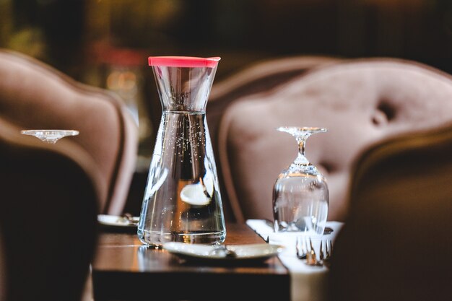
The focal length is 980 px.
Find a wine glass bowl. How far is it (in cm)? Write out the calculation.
Position in the image: (300, 191)
Edge pixels: (300, 128), (300, 230)
Apparent size = 230 − 128 = 102 px
Actual size ≈ 15.9 cm
Distance from the camera = focal length × actual size ÷ apparent size = 980 × 15.9 ÷ 102 = 152.8 cm
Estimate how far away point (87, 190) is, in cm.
131.7
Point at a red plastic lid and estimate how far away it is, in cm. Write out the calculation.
Position in the image: (183, 61)
Edge pixels: (148, 60), (217, 62)
Apparent size = √((217 − 148)² + (62 − 60)²) = 69 px
Actual size ≈ 9.6 cm
Distance from the camera = focal length × actual size ÷ apparent size = 980 × 9.6 ÷ 69 = 136.3 cm
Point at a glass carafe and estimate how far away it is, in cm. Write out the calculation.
Position in the image: (182, 159)
Edge pixels: (180, 241), (183, 56)
Apparent size = √((183 − 180)² + (241 − 56)²) = 185 px
Actual size ≈ 25.8 cm
Distance from the camera = focal length × actual size ÷ apparent size = 980 × 25.8 ÷ 185 = 136.7 cm
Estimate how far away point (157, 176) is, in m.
1.374
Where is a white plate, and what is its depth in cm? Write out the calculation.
Position in the image: (237, 249)
Edge pixels: (163, 247), (280, 252)
Apparent size = √((280 − 163)² + (252 − 247)²) = 117 px
Actual size ≈ 15.1 cm
Distance from the camera = focal length × actual size ÷ apparent size = 980 × 15.1 ÷ 117 = 126.5 cm
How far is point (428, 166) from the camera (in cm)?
115.2
